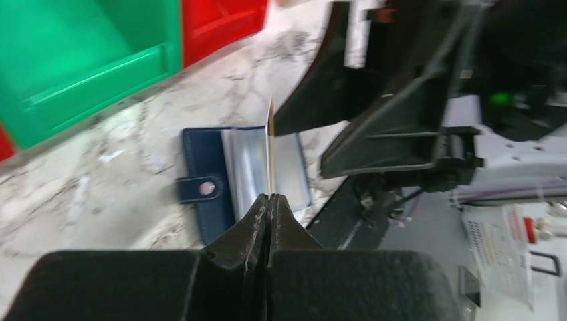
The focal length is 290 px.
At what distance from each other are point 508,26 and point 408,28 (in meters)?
0.053

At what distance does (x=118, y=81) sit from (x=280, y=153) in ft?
0.620

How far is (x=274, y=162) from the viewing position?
328 mm

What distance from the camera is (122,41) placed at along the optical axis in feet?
0.755

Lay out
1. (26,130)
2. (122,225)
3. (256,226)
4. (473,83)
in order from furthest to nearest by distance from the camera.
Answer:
(122,225) > (473,83) > (26,130) > (256,226)

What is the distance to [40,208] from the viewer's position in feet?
0.598

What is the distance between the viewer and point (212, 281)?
0.039 metres

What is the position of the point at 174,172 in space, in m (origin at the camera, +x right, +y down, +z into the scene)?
(-0.096, 0.007, 0.248)

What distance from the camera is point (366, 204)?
1.464 ft

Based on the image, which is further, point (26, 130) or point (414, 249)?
point (414, 249)

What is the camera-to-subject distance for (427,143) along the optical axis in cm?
18.7

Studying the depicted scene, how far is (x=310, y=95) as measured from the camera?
23.0 cm

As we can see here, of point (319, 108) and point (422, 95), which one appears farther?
point (319, 108)

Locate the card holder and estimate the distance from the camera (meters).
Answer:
(217, 180), 0.245 meters

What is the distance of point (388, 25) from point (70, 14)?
0.227m

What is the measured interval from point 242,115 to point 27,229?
198mm

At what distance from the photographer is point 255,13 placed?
0.945 ft

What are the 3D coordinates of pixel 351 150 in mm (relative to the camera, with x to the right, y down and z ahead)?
(39, -8, 175)
